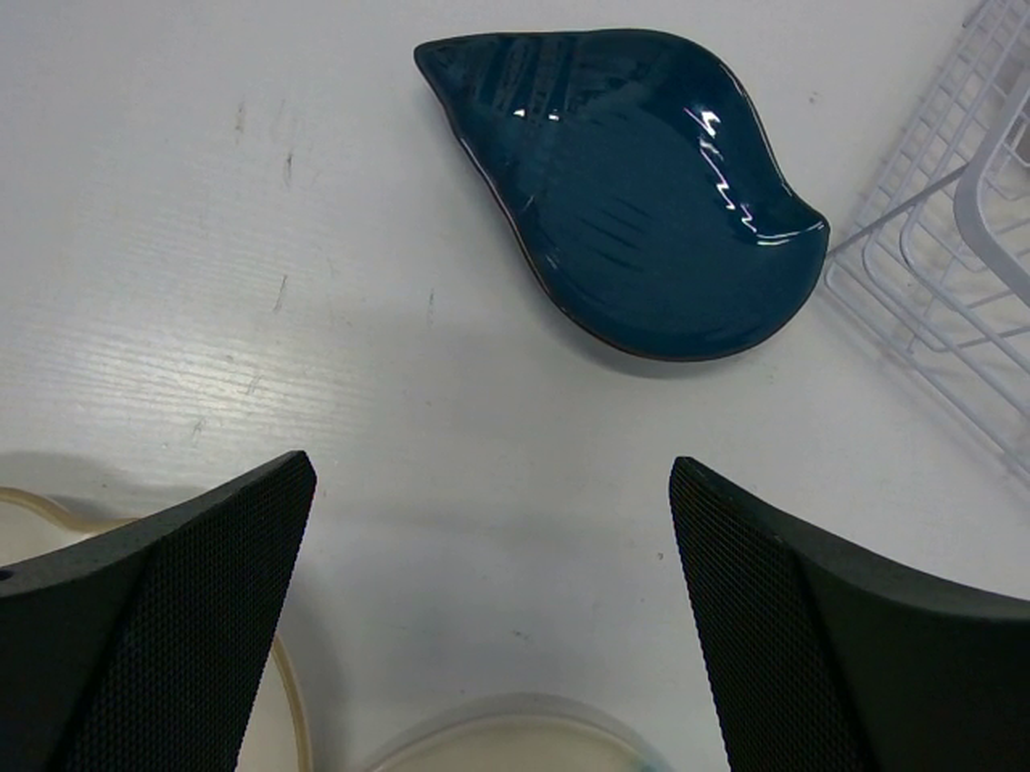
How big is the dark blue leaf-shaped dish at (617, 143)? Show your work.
Real size ~ 17.1 cm
Opposite edges: (547, 34), (744, 348)
Apparent size = sqrt((744 - 547)**2 + (348 - 34)**2) = 371 px
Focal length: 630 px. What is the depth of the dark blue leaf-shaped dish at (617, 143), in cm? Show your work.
Depth = focal length * real size / apparent size = 630 * 17.1 / 371 = 29.0 cm
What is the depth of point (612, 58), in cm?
29.8
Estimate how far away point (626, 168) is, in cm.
30.7
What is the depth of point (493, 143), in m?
0.283
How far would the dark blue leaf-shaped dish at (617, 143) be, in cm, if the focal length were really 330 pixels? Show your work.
Depth = focal length * real size / apparent size = 330 * 17.1 / 371 = 15.2 cm
